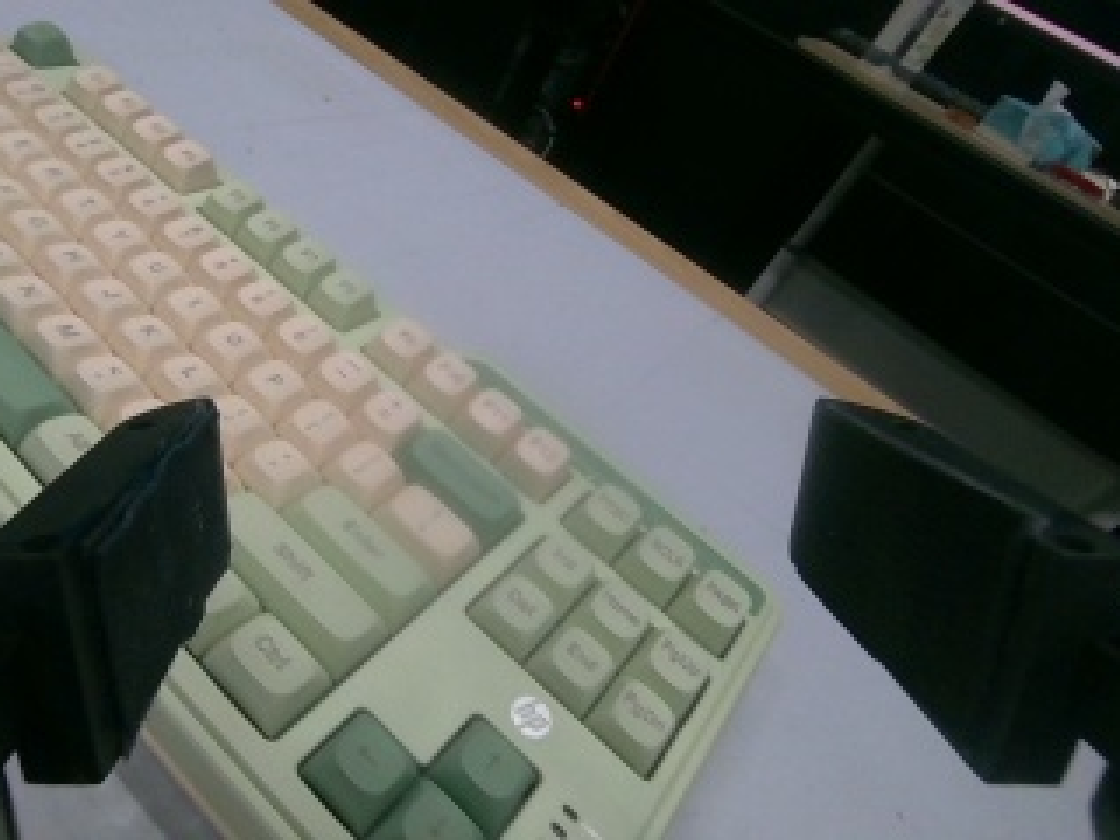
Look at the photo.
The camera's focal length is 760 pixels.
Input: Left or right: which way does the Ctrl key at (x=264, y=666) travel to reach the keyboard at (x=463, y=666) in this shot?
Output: right
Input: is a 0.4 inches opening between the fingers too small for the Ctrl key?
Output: yes
